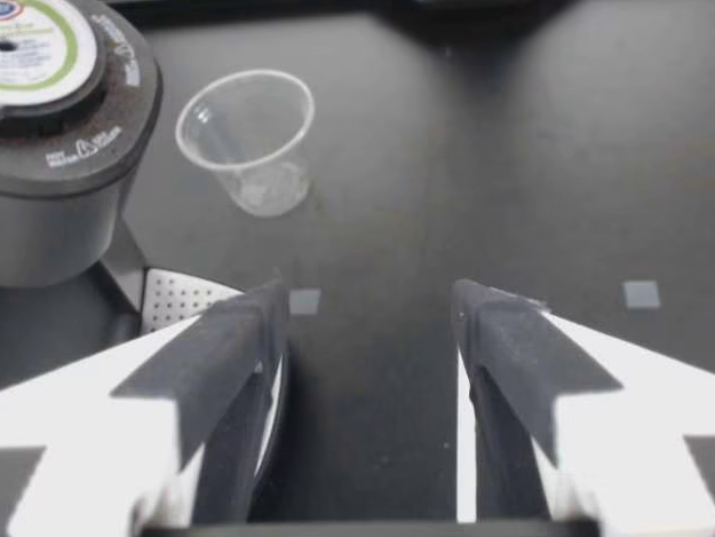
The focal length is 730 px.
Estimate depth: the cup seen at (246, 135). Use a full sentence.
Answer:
The distance between the lens and the cup seen at (246, 135) is 0.534 metres.
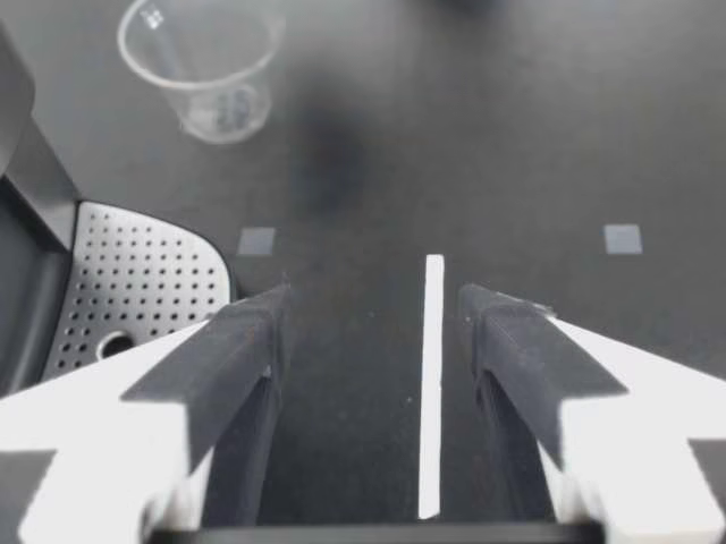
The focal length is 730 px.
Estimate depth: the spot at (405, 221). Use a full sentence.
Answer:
The distance between the lens and the spot at (405, 221) is 0.429 metres.
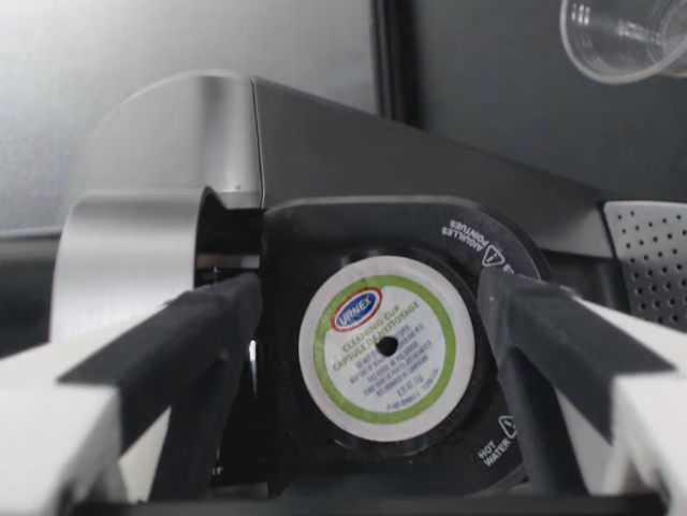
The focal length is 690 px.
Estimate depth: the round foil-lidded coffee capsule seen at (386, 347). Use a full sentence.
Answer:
The distance between the lens and the round foil-lidded coffee capsule seen at (386, 347) is 0.188 metres.
